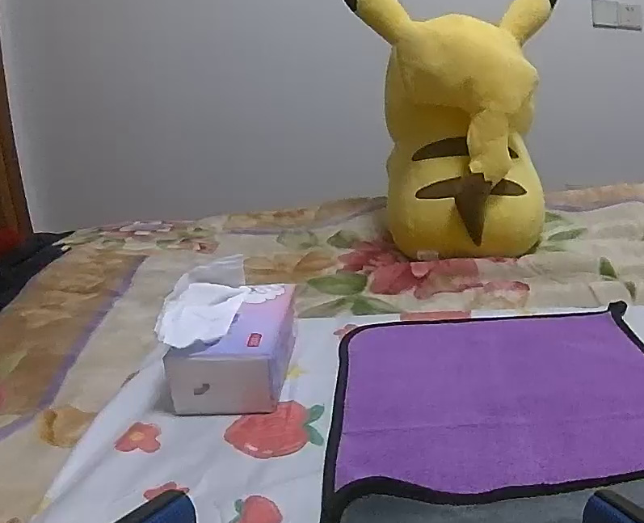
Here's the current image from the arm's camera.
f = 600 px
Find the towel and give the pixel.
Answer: (502,412)
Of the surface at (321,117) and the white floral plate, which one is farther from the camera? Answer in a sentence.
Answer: No white floral plate in view, so I can't say.
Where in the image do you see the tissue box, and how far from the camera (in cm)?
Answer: (231,356), 47.7 cm
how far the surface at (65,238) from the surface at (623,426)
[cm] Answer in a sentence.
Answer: Measured point to point, the surface at (65,238) and the surface at (623,426) are 98.9 cm apart.
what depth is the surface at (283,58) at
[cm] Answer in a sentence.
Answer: The range from the camera to the surface at (283,58) is 177.0 cm.
